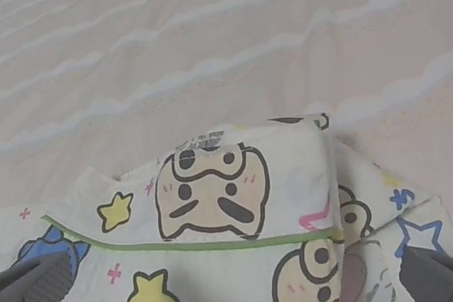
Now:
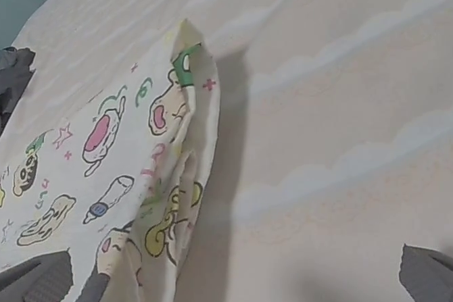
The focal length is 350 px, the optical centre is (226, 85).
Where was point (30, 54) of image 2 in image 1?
out of view
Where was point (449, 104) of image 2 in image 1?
out of view
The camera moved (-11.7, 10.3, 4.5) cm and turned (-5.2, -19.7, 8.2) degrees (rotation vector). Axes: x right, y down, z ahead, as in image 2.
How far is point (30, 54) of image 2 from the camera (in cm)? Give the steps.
Same point in image 1: out of view, so can't triangulate
Depth by eye ≈ 79.7 cm
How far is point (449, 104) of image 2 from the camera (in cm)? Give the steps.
Same point in image 1: out of view, so can't triangulate
Depth by eye ≈ 13.0 cm
